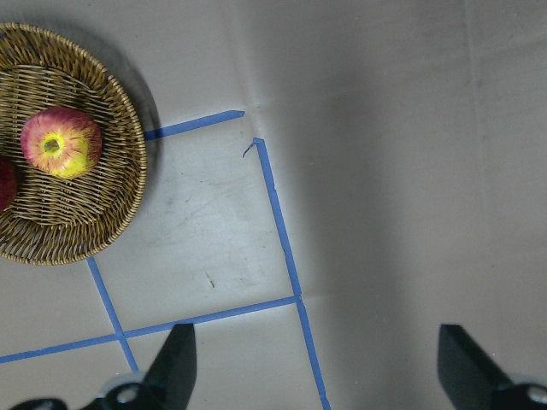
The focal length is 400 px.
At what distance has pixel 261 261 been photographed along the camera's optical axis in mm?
477

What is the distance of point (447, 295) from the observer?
51.2 cm

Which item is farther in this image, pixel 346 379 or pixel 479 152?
pixel 346 379

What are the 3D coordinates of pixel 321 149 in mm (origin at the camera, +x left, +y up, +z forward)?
(-45, 61, 441)

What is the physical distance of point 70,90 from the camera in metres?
0.408

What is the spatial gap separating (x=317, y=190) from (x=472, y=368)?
34.9 cm

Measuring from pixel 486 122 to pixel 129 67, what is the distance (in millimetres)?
386

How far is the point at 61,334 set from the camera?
505 millimetres

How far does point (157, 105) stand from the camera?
1.380ft

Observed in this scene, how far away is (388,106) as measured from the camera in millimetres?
431

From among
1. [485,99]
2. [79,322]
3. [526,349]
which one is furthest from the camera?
[526,349]

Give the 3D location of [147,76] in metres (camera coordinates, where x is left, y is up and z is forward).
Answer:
(0.138, 0.133, 0.412)

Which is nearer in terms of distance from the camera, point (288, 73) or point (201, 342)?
point (288, 73)

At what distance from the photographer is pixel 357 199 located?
458mm

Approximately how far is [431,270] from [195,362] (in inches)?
16.52

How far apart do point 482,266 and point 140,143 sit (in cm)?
42.8

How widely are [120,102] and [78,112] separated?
4.2 cm

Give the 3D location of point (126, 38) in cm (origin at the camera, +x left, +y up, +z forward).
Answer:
(15.5, 16.8, 39.9)

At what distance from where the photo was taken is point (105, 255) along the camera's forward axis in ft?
1.546

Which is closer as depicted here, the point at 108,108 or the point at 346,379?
the point at 108,108

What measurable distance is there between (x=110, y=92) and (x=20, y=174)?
0.463ft

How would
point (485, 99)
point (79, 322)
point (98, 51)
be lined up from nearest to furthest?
point (98, 51) < point (485, 99) < point (79, 322)

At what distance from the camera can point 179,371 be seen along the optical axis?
120mm
